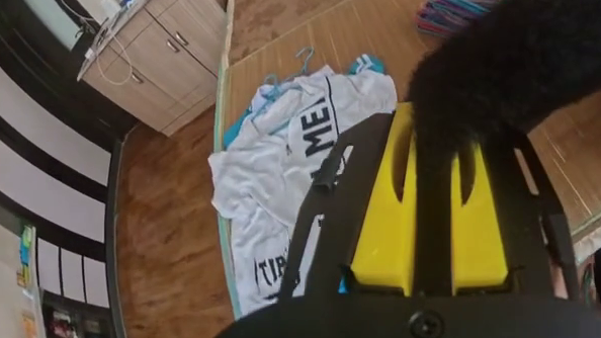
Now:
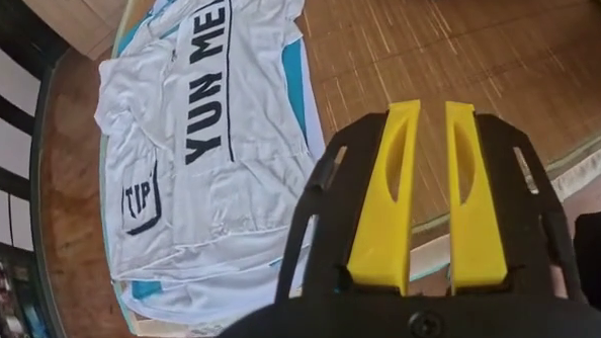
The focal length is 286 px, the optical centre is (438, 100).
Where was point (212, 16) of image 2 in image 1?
[318, 115]
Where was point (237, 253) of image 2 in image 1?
hidden
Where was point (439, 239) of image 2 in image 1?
hidden
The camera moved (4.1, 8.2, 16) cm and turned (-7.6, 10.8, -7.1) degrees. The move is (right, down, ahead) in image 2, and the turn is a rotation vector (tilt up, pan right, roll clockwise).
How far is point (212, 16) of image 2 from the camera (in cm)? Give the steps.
Same point in image 1: (318, 115)
Lens distortion: too large to triangulate
Estimated depth ≈ 49.9 cm
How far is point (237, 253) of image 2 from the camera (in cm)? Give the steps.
Same point in image 1: hidden, so can't triangulate
Estimated depth ≈ 32.7 cm
